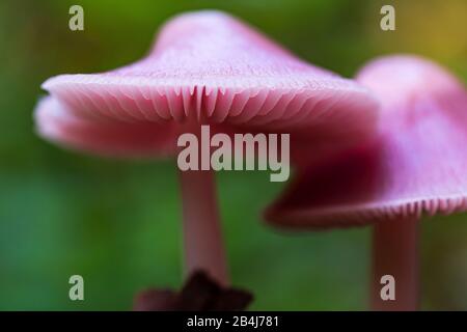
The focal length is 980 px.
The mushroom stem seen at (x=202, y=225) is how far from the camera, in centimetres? Maybe 12.6 centimetres.
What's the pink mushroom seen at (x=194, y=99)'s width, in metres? 0.037 metres
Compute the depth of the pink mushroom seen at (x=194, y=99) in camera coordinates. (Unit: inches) 4.2 inches, roughly.
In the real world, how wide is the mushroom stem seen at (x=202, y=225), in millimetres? About 5 millimetres.
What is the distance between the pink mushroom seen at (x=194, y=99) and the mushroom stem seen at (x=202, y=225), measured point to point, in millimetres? Best guess: 25 millimetres.
